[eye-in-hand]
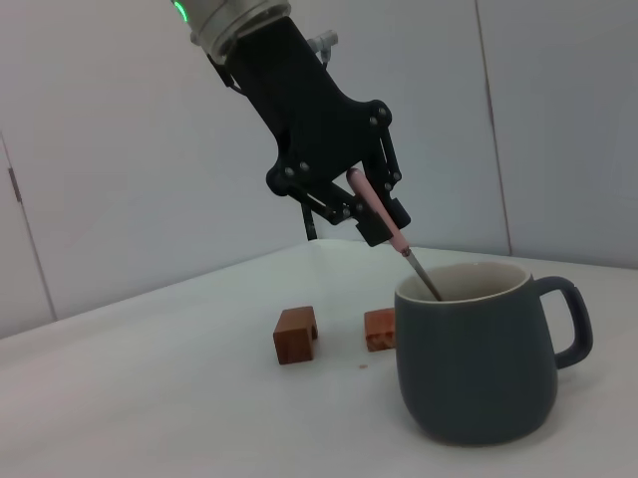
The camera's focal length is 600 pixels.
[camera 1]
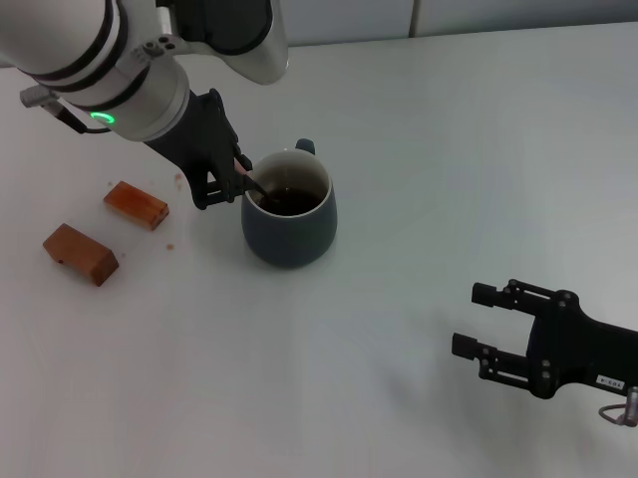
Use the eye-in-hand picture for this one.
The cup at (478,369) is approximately 12.7cm in width.
